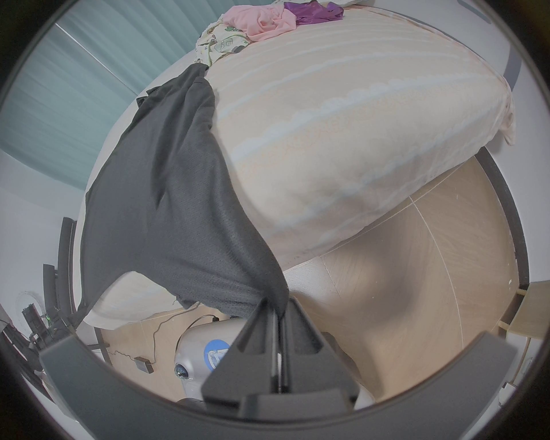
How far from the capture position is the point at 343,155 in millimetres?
101

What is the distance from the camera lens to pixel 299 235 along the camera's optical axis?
154 millimetres

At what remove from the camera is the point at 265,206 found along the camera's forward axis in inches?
4.50

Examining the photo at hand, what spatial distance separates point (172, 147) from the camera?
12.7cm

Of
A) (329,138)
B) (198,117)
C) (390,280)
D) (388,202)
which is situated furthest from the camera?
(390,280)

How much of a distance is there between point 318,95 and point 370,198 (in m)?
0.117

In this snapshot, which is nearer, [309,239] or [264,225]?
[264,225]

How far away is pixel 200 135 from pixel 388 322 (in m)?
0.626

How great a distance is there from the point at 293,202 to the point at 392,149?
98 millimetres

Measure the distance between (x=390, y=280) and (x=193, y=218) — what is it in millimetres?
549

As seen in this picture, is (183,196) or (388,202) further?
(388,202)

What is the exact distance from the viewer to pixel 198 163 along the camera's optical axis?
0.108 m

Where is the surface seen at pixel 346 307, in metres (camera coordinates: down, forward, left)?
(0.277, 0.403, -0.229)

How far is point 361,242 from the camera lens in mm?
449

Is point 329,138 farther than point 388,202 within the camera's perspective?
No

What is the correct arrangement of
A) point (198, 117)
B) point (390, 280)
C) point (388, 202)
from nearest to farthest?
point (198, 117)
point (388, 202)
point (390, 280)

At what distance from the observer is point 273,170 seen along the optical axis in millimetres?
107

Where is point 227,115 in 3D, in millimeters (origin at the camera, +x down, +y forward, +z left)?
(-115, 137, 51)

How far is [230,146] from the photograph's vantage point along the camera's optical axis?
0.397 ft

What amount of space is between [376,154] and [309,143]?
0.057 m

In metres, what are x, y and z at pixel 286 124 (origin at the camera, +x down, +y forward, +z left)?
(-0.079, 0.111, -0.010)

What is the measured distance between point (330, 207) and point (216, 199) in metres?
0.096

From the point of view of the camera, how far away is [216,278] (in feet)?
0.343
